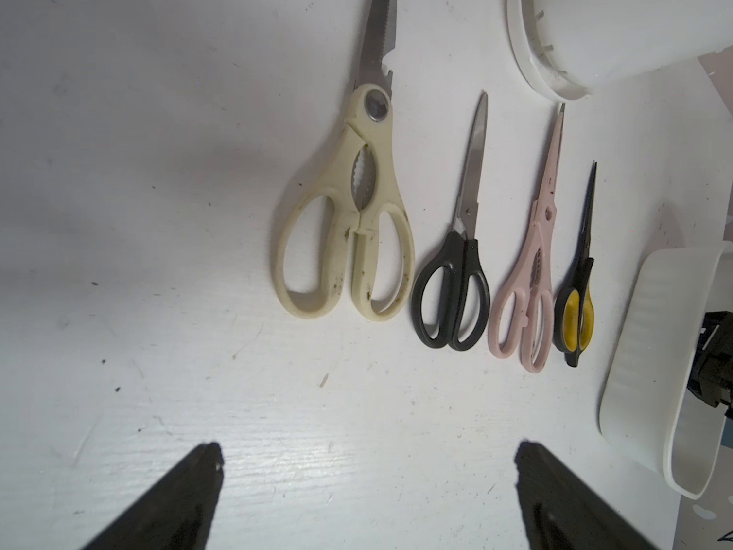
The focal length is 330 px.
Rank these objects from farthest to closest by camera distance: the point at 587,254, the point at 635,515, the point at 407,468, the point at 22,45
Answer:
the point at 635,515
the point at 587,254
the point at 407,468
the point at 22,45

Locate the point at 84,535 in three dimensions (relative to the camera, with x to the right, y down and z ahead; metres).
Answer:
(-0.116, 0.100, 0.137)

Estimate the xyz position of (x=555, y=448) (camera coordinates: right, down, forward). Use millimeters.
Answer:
(184, 158, 317)

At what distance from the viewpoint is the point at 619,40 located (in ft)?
0.642

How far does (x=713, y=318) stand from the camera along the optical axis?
0.326 m

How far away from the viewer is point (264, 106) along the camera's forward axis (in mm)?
158

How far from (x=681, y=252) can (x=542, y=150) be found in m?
0.230

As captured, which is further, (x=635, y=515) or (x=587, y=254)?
(x=635, y=515)

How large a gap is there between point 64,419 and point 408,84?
0.748 feet

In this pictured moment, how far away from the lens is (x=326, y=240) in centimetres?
17.4

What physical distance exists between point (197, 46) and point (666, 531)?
79.2cm

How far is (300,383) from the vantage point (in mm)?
179

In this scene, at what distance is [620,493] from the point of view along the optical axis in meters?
0.404

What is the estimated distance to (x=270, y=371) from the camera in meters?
0.170

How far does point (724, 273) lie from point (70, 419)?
584 millimetres

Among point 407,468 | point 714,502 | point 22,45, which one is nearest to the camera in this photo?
point 22,45

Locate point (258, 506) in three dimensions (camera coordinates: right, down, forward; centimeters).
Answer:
(-5.6, 11.3, 17.3)

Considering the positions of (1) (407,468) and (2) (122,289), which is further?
(1) (407,468)

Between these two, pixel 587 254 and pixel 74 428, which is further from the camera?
pixel 587 254

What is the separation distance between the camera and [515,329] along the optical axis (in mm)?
263

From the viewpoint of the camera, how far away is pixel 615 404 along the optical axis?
34.0 centimetres

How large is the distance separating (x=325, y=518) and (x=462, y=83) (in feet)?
0.893

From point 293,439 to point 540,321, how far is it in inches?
8.88
